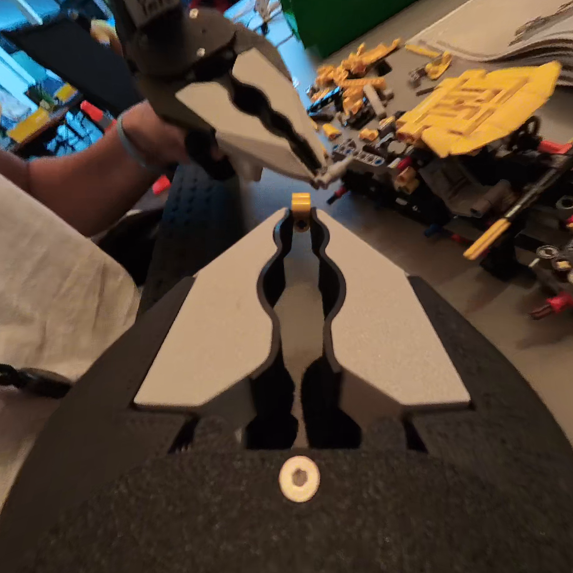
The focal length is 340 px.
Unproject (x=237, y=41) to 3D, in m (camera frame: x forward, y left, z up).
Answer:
(0.212, 0.033, 0.168)

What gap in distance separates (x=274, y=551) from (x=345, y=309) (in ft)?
0.164

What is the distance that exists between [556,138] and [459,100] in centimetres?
8.6

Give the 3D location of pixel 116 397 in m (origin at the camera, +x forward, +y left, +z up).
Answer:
(0.070, 0.032, -0.020)

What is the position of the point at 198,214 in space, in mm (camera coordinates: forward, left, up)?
(335, 87, 75)

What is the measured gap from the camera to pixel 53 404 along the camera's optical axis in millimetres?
254

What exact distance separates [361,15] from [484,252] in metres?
0.448

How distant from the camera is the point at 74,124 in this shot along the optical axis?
14.338ft

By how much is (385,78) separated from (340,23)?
0.568 ft

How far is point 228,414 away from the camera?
71 millimetres

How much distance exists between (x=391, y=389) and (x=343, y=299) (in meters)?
0.027

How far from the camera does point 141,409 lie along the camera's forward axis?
0.069 m

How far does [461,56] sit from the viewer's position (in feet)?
0.949

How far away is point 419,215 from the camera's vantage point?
20.3 cm

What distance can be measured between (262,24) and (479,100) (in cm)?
90.2

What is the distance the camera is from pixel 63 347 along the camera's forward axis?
11.12 inches

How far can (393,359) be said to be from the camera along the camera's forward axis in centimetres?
7.3

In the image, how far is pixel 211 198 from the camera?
34.2cm
